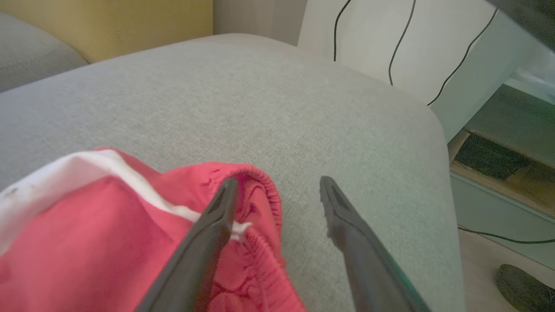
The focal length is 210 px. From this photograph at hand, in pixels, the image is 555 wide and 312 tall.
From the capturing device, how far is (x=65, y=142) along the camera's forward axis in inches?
6.28

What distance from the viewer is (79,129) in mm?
172

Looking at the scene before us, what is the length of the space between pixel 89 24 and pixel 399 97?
0.58 m

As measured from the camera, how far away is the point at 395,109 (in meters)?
0.32

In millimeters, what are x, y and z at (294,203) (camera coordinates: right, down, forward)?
(13, 30, 171)

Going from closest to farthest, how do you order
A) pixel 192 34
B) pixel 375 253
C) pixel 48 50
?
pixel 375 253, pixel 48 50, pixel 192 34

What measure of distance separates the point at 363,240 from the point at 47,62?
56.9 cm

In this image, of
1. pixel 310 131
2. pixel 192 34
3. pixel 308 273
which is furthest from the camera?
pixel 192 34

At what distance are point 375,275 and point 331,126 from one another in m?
0.22

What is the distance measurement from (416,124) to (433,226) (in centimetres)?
18.5

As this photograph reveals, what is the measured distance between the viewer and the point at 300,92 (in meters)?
0.30

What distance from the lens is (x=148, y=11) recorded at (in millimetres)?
410

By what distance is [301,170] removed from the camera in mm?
198

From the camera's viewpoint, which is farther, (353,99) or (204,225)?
(353,99)

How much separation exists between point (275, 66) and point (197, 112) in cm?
18.5

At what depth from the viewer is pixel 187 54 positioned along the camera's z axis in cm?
32.8

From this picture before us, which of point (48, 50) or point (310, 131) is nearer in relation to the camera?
point (310, 131)

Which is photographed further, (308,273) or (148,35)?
(148,35)

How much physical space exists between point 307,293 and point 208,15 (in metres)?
0.68

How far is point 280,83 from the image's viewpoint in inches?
12.25

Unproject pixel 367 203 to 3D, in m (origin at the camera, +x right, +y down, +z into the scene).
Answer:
(0.077, 0.033, 0.183)

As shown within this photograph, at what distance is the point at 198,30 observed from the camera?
0.55m

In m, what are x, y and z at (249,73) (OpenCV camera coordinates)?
(-0.042, -0.137, 0.314)
